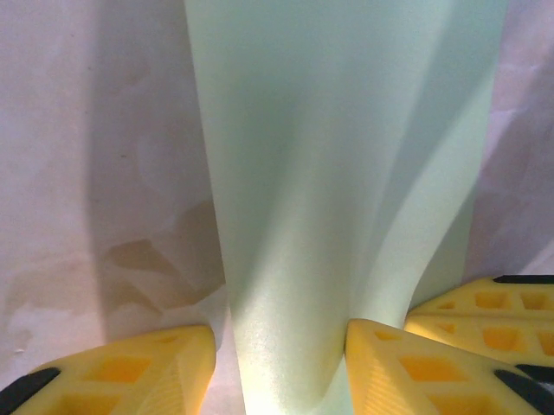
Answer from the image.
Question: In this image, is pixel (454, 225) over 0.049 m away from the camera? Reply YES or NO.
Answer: YES

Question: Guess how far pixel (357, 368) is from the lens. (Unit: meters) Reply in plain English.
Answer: The picture puts pixel (357, 368) at a depth of 0.085 m.

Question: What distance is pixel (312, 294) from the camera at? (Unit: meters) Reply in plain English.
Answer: From the viewpoint of this photo, pixel (312, 294) is 0.100 m away.

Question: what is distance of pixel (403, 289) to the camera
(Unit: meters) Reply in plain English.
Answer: Looking through the camera, pixel (403, 289) is about 0.115 m away.

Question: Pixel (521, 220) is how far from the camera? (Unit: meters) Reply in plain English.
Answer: The distance from the camera to pixel (521, 220) is 0.130 m.

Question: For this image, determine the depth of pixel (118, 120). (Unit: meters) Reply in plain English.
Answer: Pixel (118, 120) sits 0.065 m from the camera.

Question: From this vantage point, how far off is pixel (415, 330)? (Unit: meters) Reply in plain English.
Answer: Relative to the camera, pixel (415, 330) sits at a depth of 0.113 m.

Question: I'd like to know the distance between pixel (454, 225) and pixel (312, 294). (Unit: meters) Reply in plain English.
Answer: Taking depth into account, pixel (454, 225) and pixel (312, 294) are 0.055 m apart.

